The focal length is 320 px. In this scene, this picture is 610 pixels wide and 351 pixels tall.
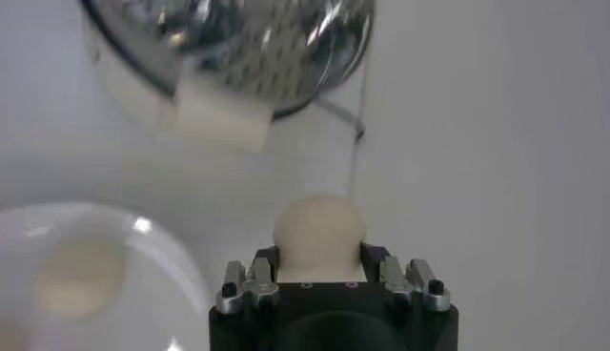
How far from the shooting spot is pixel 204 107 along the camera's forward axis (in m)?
0.262

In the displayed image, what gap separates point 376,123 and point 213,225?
379mm

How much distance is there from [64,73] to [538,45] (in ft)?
3.334

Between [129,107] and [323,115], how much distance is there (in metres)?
0.320

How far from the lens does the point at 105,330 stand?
360 millimetres

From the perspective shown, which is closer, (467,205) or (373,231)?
(373,231)

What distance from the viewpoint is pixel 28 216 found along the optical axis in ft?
1.062

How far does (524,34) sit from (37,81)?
1003 millimetres

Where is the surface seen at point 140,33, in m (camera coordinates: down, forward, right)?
(-0.135, 0.285, -0.153)

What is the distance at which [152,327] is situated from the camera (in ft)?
1.260

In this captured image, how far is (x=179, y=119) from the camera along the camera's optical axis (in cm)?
26.0

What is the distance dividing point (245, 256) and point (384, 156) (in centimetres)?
34.5

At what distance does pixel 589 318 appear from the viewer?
85.5cm

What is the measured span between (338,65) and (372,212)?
0.337 metres

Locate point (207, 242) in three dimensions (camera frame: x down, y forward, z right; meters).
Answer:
(0.086, 0.440, -0.141)

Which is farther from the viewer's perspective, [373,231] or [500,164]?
[500,164]

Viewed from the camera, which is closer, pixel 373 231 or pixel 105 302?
pixel 105 302

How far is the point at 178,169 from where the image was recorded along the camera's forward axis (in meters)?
0.432

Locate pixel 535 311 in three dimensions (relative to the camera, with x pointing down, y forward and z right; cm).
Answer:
(33.1, 79.1, 58.0)

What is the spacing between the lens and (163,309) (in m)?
0.392

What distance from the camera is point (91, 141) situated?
1.249 ft

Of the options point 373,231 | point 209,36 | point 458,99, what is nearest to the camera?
point 209,36

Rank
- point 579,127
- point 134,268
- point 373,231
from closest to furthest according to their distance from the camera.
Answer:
point 134,268, point 373,231, point 579,127
